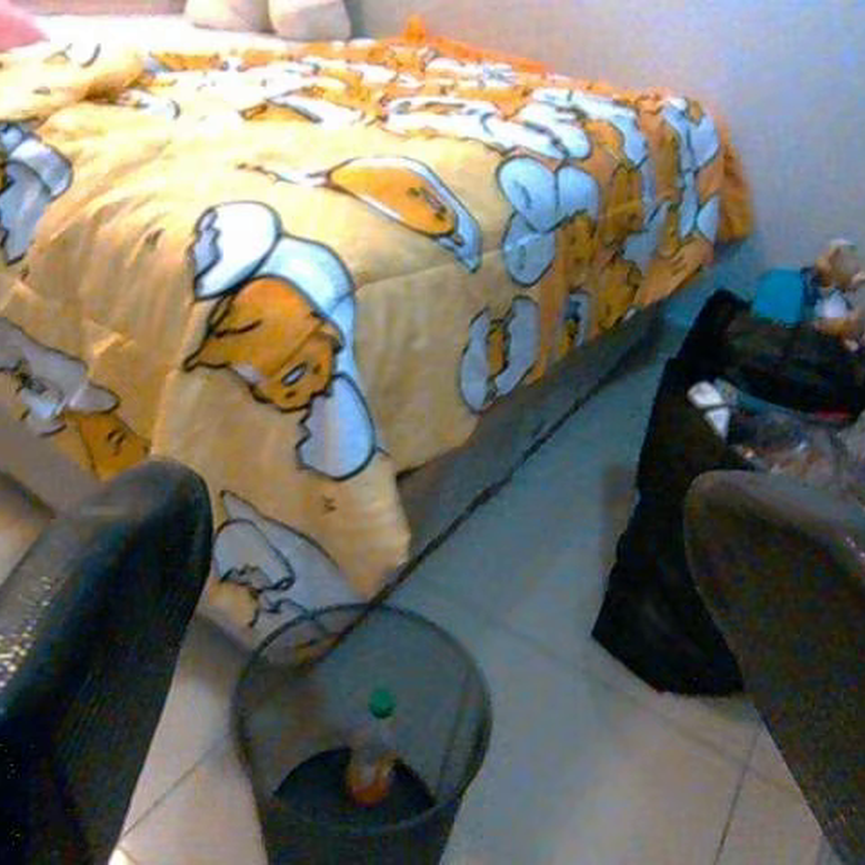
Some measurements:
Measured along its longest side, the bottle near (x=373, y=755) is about 12.7 centimetres.
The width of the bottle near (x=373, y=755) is 5.1 centimetres.
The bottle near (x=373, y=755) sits 80.6 centimetres from the camera.
